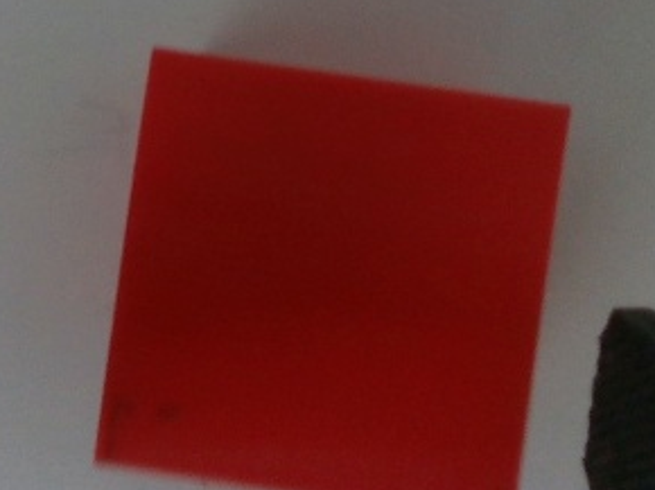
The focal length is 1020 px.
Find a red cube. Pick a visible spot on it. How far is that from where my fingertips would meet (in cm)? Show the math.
Where the fingertips would meet: pixel (285, 376), depth: about 11.9 cm
Red cube: pixel (335, 249), depth: about 13.9 cm
Ahead = object depth - fingertip depth = 13.9 - 11.9 = 2.0 cm
Right of the fingertips: about 0.8 cm
Down from the fingertips: about -1.2 cm
Total distance = sqrt(ahead^2 + right^2 + down^2) = sqrt(2.0^2 + 0.8^2 + (-1.2)^2) = 2.5 cm
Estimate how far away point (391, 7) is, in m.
0.17
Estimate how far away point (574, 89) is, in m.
0.17
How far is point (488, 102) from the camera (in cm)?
13.8
